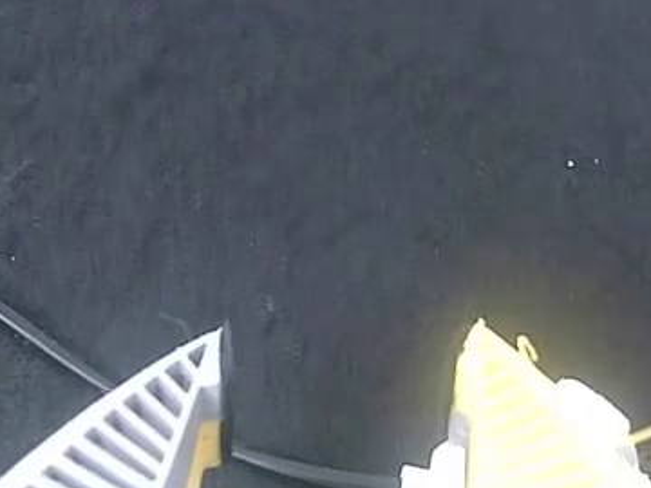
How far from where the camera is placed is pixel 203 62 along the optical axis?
249 mm

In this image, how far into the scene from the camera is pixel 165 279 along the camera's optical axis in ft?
0.716

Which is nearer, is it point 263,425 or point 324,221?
point 263,425

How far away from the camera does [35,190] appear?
0.222m

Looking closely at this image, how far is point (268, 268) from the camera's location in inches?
8.83

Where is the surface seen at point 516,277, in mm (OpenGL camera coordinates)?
(54, -10, -236)

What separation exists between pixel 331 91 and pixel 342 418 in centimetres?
10.1

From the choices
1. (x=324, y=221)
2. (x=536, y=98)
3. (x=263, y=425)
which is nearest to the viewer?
(x=263, y=425)

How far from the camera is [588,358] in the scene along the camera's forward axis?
22.9 cm

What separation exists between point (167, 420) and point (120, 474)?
1.1 centimetres

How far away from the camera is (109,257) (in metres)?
0.218

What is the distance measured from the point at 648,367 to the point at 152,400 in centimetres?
16.7

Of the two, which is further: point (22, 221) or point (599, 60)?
point (599, 60)

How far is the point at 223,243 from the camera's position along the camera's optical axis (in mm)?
225

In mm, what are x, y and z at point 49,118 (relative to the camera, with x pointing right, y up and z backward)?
(-78, 36, -232)

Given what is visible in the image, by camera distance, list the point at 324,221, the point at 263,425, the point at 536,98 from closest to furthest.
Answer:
the point at 263,425, the point at 324,221, the point at 536,98

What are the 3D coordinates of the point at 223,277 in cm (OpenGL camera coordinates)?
(-2.8, -0.9, -22.1)

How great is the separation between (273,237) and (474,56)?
0.095 meters

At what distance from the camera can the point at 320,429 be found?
0.683 ft

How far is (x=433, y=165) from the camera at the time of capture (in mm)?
247

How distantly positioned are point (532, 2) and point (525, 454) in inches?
8.83

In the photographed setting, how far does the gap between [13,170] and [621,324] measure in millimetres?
175
